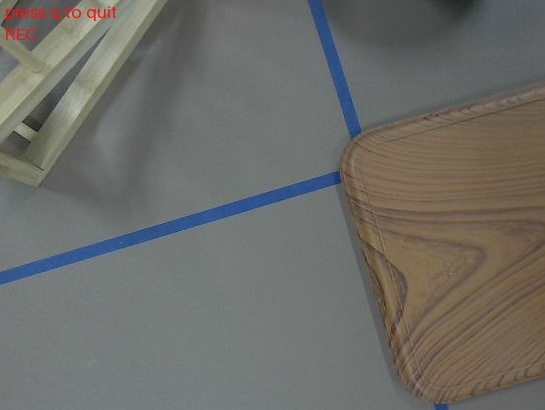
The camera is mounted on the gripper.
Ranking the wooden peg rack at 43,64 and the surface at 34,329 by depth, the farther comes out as the surface at 34,329.
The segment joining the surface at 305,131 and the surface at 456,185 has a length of 12.4 centimetres.
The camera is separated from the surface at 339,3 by 39.4 centimetres.
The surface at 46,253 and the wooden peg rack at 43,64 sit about 15.1 centimetres from each other.
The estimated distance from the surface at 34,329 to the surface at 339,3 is 35.8 centimetres.
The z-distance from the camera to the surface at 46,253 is 37.2 centimetres.
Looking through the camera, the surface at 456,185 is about 37.0 centimetres away.
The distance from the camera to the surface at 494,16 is 39.4 centimetres.
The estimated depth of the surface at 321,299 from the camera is 37.2 centimetres.
